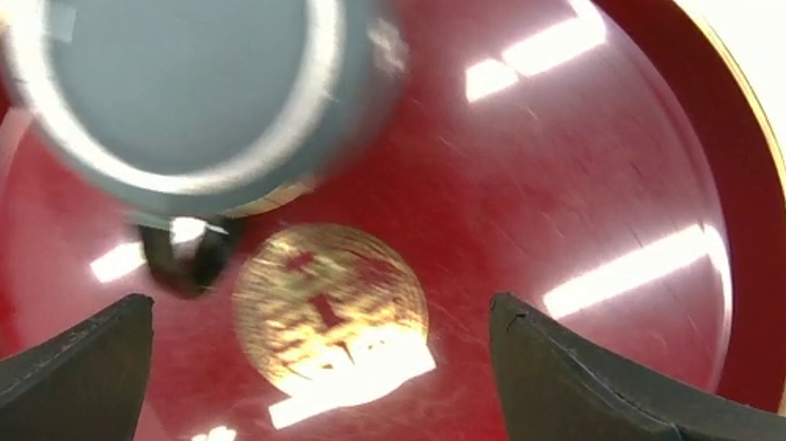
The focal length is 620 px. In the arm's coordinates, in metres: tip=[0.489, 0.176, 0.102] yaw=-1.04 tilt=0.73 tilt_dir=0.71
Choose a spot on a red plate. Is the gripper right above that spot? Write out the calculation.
Red plate: at (574, 159)
Going straight down, the gripper lands at: (358, 251)
Offset right in the picture ≈ 0.074 m
Offset up in the picture ≈ 0.033 m
Picture right, in the arm's axes = (cos(yaw), sin(yaw)) = (cos(-1.04), sin(-1.04)) = (0.506, -0.862)
Picture up, in the arm's axes = (-sin(yaw), cos(yaw)) = (0.862, 0.506)
Move = offset right × picture right + offset up × picture up = 0.074 × (0.506, -0.862) + 0.033 × (0.862, 0.506) = (0.066, -0.047) m
Goal = tip + move = (0.489, 0.176) + (0.066, -0.047) = (0.555, 0.129) m
Length of the move = √(0.066² + (-0.047)²) = 0.081 m
Lined up (within 0.02 m)? 0.081 ≥ 0.02, so no
